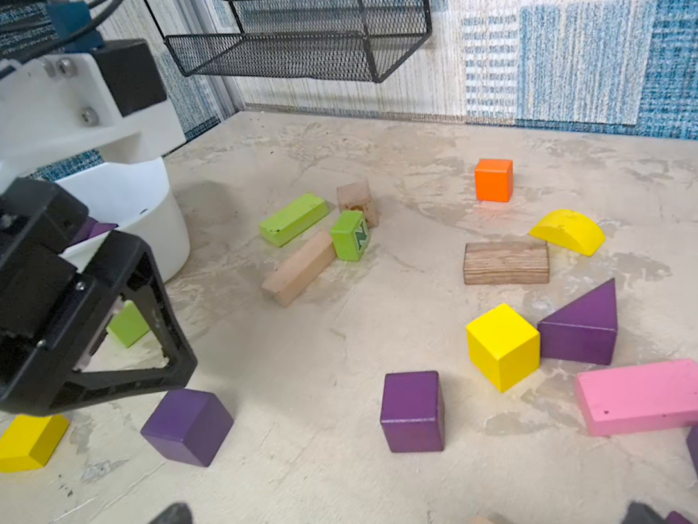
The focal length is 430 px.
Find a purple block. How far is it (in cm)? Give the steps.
Pixel: (413, 409)
Edge pixels: (381, 412), (443, 411)
Apparent size = sqrt((443 - 381)^2 + (412 - 411)^2) = 62 px
Real size: about 3.2 cm
Depth = focal length * real size / apparent size = 430 * 3.2 / 62 = 22.2 cm
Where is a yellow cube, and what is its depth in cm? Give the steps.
Pixel: (503, 339)
Edge pixels: (483, 314), (525, 375)
Apparent size = sqrt((525 - 483)^2 + (375 - 314)^2) = 74 px
Real size: about 4.1 cm
Depth = focal length * real size / apparent size = 430 * 4.1 / 74 = 23.8 cm
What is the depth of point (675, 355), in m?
0.251
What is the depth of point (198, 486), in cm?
24.5
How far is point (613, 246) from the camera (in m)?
0.325
